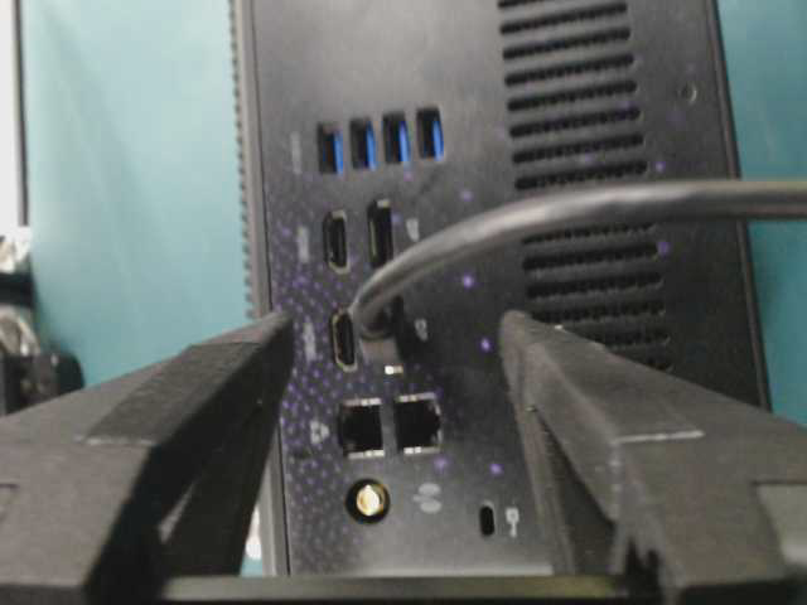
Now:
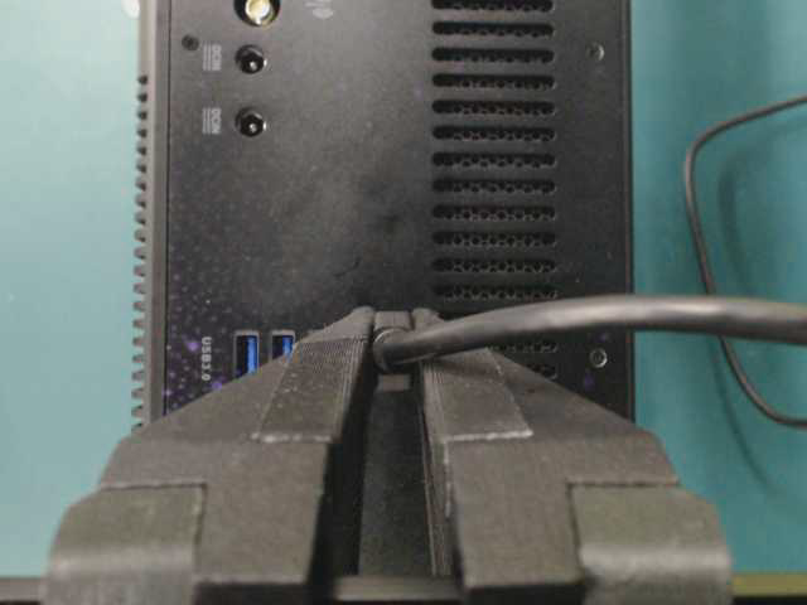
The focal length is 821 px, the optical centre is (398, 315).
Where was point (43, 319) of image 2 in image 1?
[232, 264]
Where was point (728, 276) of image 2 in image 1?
out of view
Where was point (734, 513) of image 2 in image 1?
out of view
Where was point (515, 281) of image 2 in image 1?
[585, 29]
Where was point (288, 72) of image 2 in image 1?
out of view
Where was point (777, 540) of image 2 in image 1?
out of view
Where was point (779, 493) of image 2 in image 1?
out of view
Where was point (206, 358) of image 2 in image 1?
[296, 152]
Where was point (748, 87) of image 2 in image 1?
out of view
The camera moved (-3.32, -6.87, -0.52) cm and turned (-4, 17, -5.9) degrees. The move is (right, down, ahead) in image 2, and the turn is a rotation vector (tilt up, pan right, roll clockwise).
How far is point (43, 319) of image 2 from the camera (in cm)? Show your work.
In image 1: (232, 264)
Lens distortion: small
Corrected for the turn = (232, 264) rotated by (4, -17, 5.9) degrees = (-38, 164)
Disparity in y = 164 − 319 = -155 px
Pixels from centre = 164 − 315 = -151 px
Depth = (focal length × move down − pixels from centre × move ahead) / disparity = (821 × (-6.87) − (-151) × (-0.52)) / (-155) = (-5640.27 − 78.52) / (-155) = -5718.79 / (-155) = 36.9 cm
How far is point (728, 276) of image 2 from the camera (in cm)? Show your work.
In image 1: out of view, so can't triangulate
Depth by eye ≈ 39.0 cm
